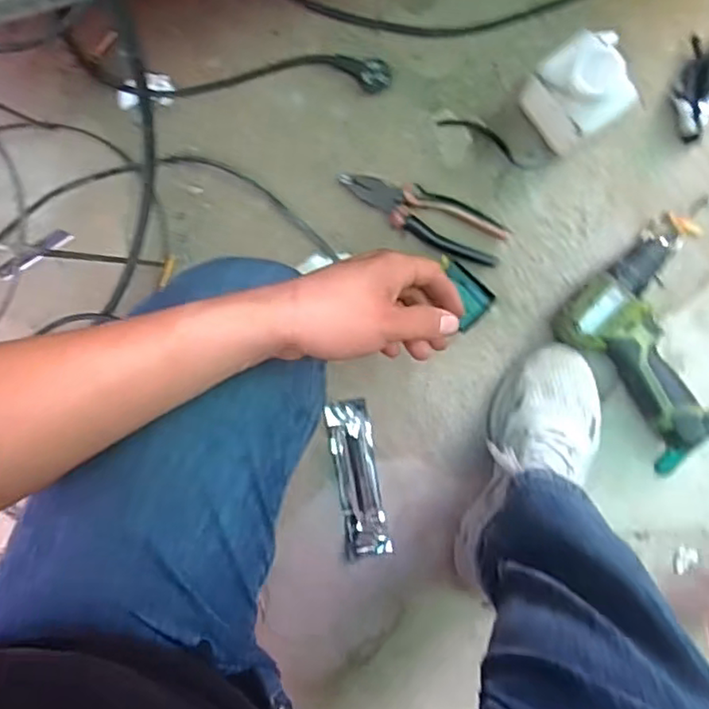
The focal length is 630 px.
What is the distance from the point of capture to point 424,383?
71.8 centimetres

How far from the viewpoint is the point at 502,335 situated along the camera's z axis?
2.304 feet

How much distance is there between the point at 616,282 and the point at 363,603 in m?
0.452

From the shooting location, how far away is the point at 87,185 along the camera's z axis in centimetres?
69.0

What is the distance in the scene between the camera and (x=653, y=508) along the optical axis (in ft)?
2.304

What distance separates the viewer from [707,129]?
25.80 inches

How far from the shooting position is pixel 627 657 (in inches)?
13.82

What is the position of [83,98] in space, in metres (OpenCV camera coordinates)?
(-0.306, -0.289, 0.690)

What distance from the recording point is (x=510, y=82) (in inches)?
26.37

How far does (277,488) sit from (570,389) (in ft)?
1.102

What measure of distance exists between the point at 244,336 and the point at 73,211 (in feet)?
1.469

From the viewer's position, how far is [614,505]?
705 mm

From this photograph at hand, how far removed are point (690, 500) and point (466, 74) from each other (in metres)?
0.521

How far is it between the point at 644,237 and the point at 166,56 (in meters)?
0.559

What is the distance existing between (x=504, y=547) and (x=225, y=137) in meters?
0.508

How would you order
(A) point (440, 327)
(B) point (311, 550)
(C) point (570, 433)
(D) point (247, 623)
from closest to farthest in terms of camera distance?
(A) point (440, 327), (D) point (247, 623), (C) point (570, 433), (B) point (311, 550)

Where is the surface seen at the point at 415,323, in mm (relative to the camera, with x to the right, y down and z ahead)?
(39, -20, 406)

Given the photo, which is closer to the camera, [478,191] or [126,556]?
[126,556]

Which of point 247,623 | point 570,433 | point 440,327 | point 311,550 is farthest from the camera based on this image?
point 311,550

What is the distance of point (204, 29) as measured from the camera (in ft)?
2.209

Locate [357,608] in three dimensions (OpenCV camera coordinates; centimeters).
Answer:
(0.3, 29.0, 74.0)

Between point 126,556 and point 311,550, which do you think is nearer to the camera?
point 126,556

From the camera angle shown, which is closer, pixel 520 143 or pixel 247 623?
pixel 247 623
